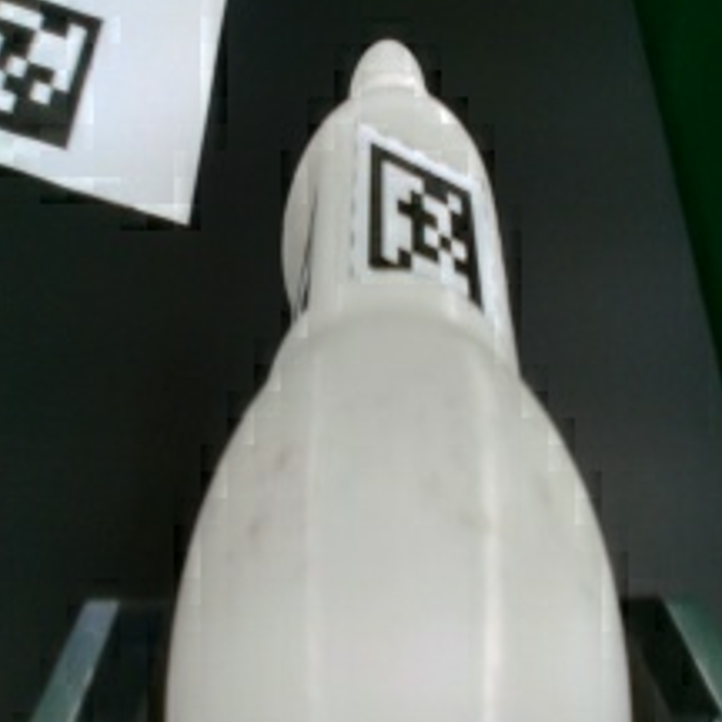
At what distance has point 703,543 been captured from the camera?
0.221 meters

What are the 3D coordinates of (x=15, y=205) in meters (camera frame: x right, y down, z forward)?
(-0.132, -0.033, 0.203)

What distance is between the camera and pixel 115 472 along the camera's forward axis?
179 millimetres

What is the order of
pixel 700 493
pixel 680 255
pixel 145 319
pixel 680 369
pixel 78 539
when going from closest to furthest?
pixel 78 539, pixel 145 319, pixel 700 493, pixel 680 369, pixel 680 255

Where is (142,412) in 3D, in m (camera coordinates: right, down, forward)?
(-0.077, 0.010, 0.188)

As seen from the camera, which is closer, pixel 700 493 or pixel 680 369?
pixel 700 493

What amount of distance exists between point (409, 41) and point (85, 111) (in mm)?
160

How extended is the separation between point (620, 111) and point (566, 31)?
4.3 centimetres

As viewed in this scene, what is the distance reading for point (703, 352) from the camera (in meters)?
0.256

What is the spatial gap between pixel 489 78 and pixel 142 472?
0.212m

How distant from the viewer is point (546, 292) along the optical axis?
247mm

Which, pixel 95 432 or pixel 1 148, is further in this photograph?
pixel 1 148

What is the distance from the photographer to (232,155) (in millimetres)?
234

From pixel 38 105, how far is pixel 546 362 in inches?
8.83

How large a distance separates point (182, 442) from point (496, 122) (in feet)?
0.608

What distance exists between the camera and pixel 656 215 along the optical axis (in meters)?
0.282

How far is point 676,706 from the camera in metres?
0.071

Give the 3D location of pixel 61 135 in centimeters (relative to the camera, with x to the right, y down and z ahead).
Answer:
(-12.2, -5.2, 21.8)

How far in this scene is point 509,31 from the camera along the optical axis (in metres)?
0.308

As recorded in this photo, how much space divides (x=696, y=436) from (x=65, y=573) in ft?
0.838

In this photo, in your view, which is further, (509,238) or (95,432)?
(509,238)

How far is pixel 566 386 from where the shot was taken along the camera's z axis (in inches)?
9.14

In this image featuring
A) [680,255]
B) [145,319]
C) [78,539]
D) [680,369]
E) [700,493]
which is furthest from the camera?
[680,255]
